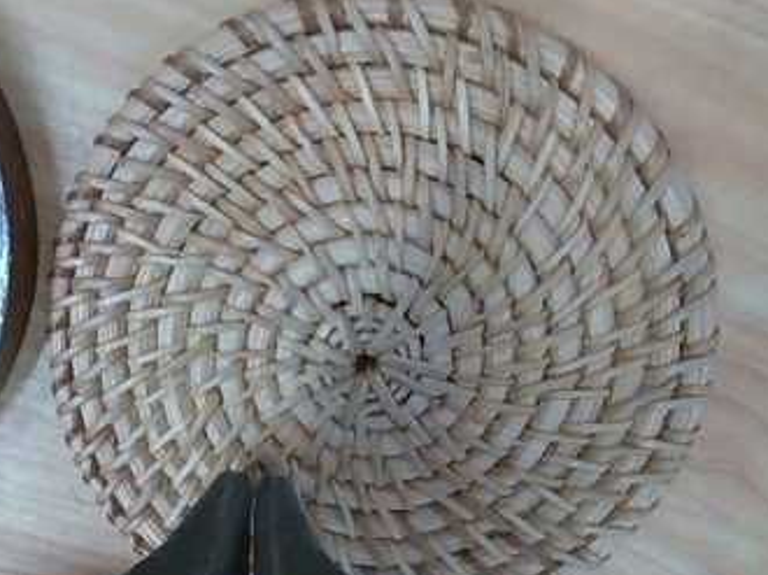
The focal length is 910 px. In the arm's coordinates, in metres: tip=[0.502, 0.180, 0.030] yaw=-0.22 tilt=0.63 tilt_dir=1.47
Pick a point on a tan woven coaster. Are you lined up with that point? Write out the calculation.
Tan woven coaster: at (382, 257)
Going straight down, the gripper lands at: (254, 493)
Error right in the picture ≈ 0.020 m
Error up in the picture ≈ 0.039 m
Picture right, in the arm's axes = (cos(yaw), sin(yaw)) = (cos(-0.22), sin(-0.22)) = (0.976, -0.218)
Picture up, in the arm's axes = (-sin(yaw), cos(yaw)) = (0.218, 0.976)
Move = error right * picture right + error up * picture up = 0.020 * (0.976, -0.218) + 0.039 * (0.218, 0.976) = (0.028, 0.034) m
New position = tip + move = (0.502, 0.180) + (0.028, 0.034) = (0.530, 0.214) m
Distance to move = sqrt(0.028^2 + 0.034^2) = 0.044 m
Lined up (within 0.02 m)? 0.044 >= 0.02, so no
